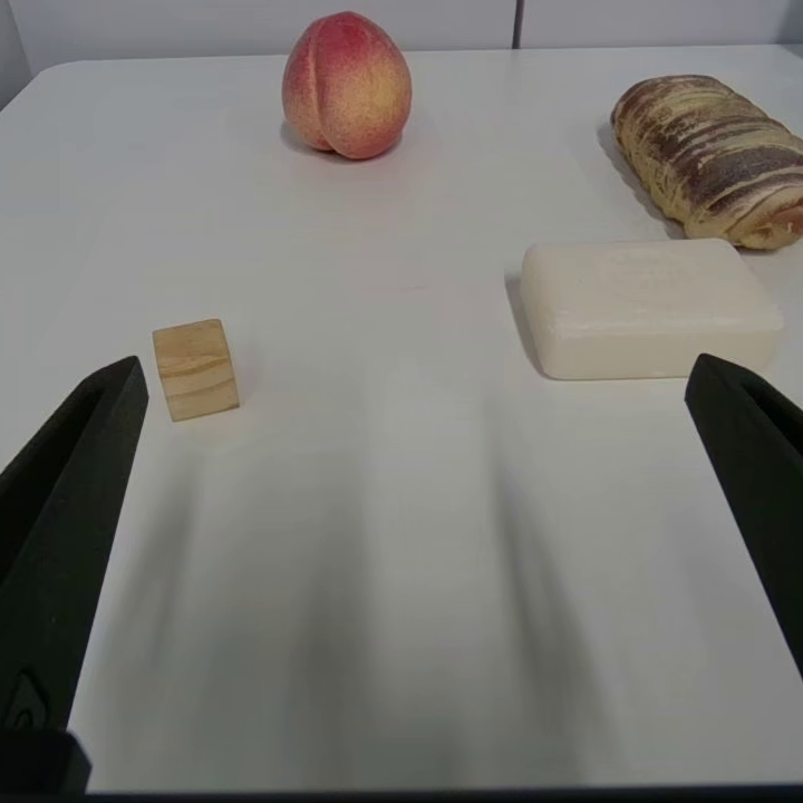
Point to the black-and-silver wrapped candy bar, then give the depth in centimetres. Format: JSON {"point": null, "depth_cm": null}
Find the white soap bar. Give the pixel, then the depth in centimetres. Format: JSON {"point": [645, 308], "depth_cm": 26.1}
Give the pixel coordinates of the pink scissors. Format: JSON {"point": null}
